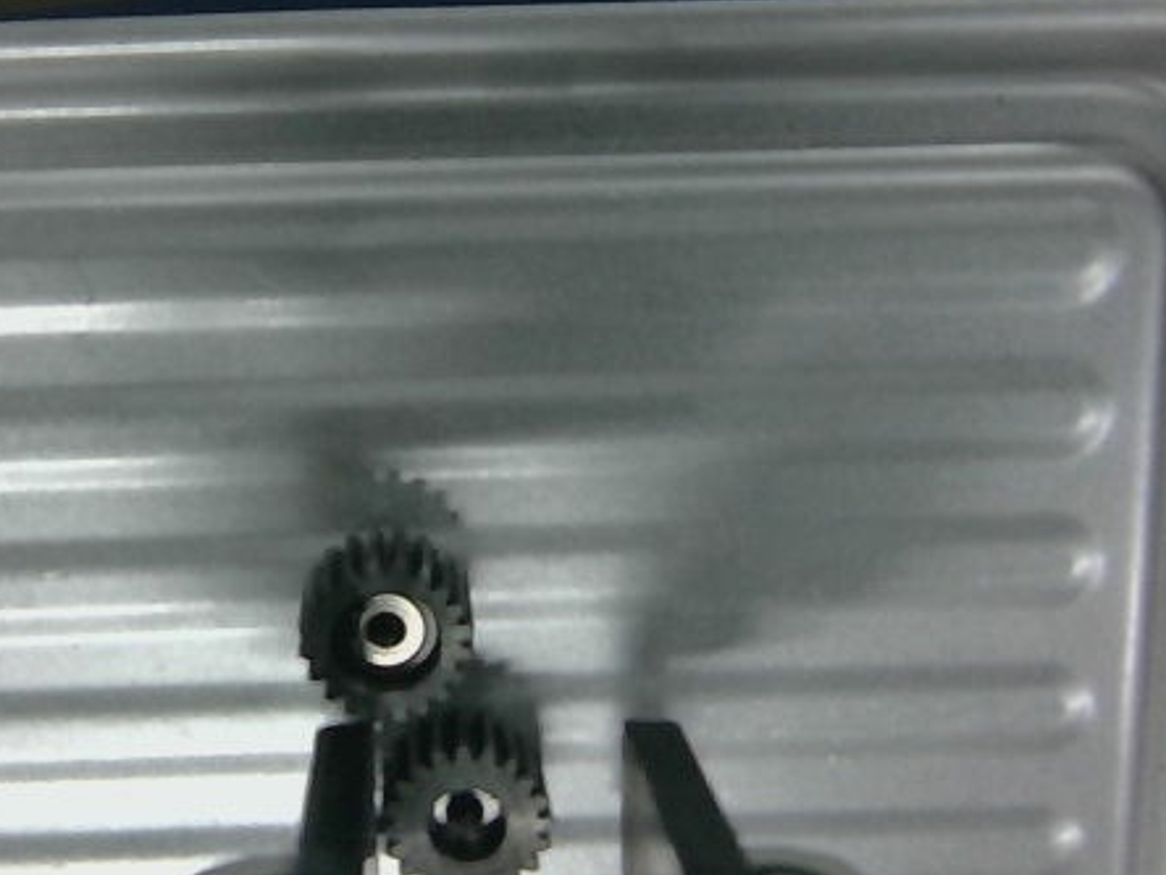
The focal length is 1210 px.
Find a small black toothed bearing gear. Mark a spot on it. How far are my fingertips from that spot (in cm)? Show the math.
Where the fingertips would meet: pixel (502, 808), depth ≈ 16.0 cm
Small black toothed bearing gear: pixel (384, 610), depth ≈ 14.6 cm
Forward = object depth - fingertip depth = 14.6 - 16.0 = -1.4 cm
Right of the fingertips ≈ -1.5 cm
Down from the fingertips ≈ -2.9 cm
Straight-line distance = sqrt(forward^2 + right^2 + down^2) = sqrt((-1.4)^2 + (-1.5)^2 + (-2.9)^2) = 3.6 cm
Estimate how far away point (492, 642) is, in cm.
15.7
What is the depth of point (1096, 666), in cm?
15.8
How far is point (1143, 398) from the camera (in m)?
0.153
